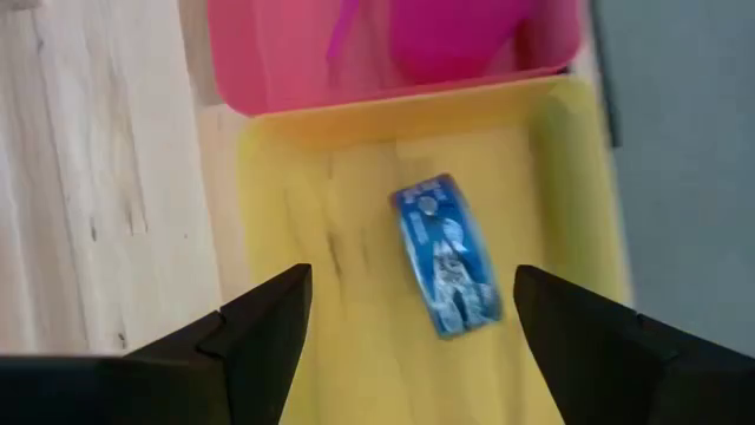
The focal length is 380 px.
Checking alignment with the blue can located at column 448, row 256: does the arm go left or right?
right
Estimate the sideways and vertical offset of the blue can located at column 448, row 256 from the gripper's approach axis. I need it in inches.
right: 1.1; down: 1.7
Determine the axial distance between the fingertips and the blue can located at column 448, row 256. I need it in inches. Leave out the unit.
3.9
